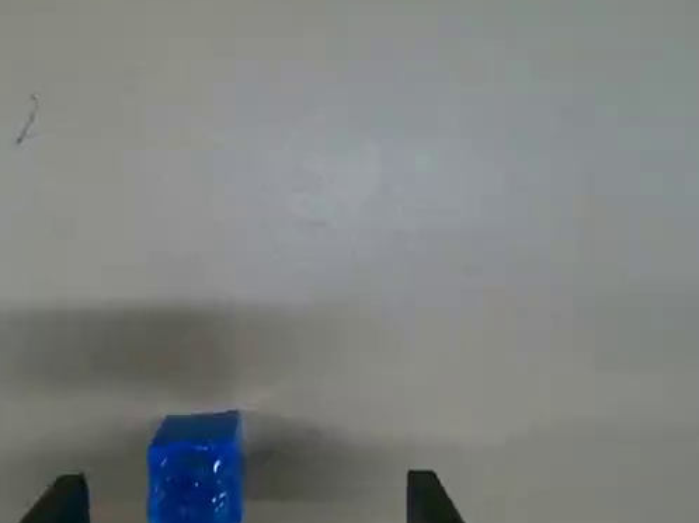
* **measured fingertip distance to the end blue block:** 0.9 inches.
